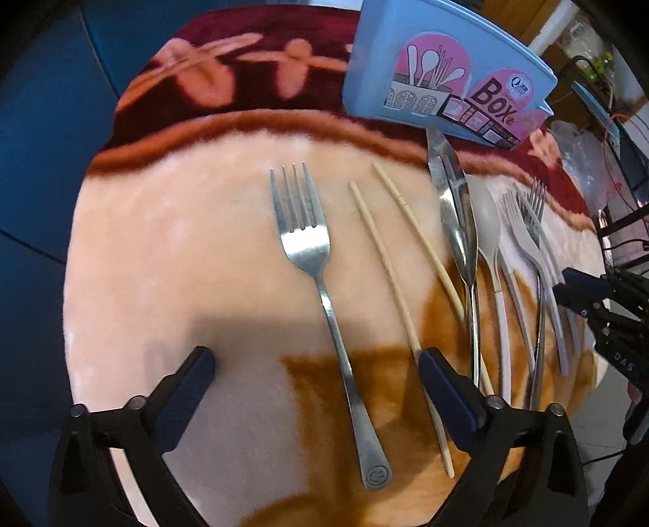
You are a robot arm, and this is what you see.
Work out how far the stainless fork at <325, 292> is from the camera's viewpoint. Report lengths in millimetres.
Approx. 118 millimetres

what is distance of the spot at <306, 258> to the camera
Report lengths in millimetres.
Approx. 119 millimetres

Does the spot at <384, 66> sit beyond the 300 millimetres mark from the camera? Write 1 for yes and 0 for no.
0

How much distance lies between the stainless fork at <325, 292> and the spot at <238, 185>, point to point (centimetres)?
Approx. 7 centimetres

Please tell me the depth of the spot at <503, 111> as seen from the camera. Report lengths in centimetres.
Approx. 12 centimetres

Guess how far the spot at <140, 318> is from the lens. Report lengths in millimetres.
Approx. 103 millimetres

